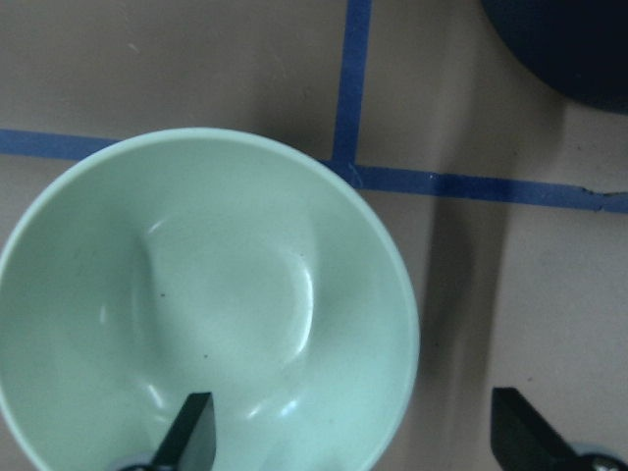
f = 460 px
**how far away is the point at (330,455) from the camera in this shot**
17.0 cm.

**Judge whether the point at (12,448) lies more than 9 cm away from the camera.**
Yes.

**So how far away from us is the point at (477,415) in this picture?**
20.8 cm.

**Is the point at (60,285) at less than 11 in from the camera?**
Yes.

